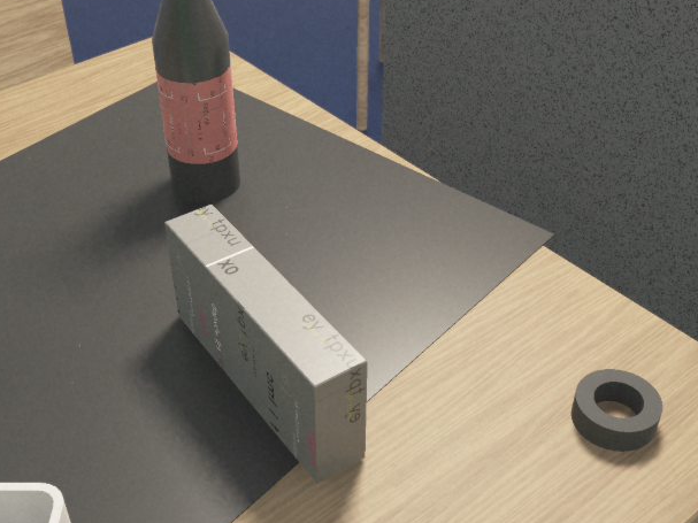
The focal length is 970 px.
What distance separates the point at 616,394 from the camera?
2.151 feet

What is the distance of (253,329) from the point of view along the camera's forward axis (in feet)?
1.95

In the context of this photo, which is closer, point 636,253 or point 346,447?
point 346,447

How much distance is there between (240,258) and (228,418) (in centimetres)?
10.8

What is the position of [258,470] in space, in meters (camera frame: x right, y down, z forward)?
(-0.057, 0.132, 0.611)

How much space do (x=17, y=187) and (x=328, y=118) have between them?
0.966 feet

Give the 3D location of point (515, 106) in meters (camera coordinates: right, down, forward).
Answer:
(0.202, -0.188, 1.197)

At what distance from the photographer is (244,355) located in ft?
2.06

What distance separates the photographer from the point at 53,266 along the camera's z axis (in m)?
0.77

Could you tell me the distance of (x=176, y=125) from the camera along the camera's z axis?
2.581 feet

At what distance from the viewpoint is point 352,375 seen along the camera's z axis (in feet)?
1.84

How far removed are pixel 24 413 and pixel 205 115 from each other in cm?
27.5

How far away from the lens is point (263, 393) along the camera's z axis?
24.55 inches

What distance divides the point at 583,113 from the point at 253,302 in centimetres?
64.1

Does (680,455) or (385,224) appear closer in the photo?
(680,455)

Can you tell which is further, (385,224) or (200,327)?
(385,224)

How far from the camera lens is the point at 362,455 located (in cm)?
61.6
